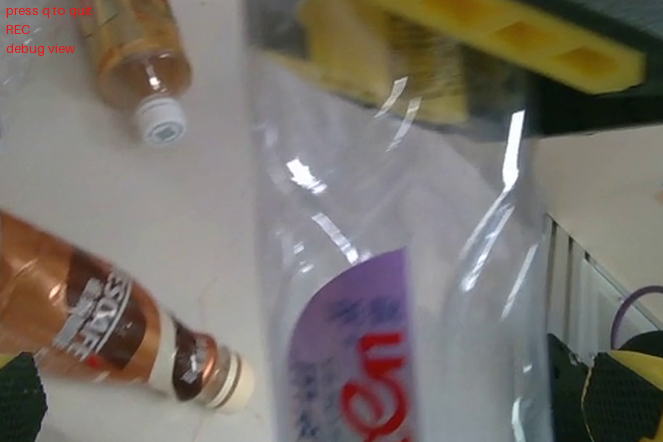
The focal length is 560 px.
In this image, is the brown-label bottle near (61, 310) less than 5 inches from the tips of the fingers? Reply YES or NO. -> NO
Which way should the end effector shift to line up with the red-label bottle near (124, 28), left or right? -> Easy: left.
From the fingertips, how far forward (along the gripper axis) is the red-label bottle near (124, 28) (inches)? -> Something like 12.0 inches.
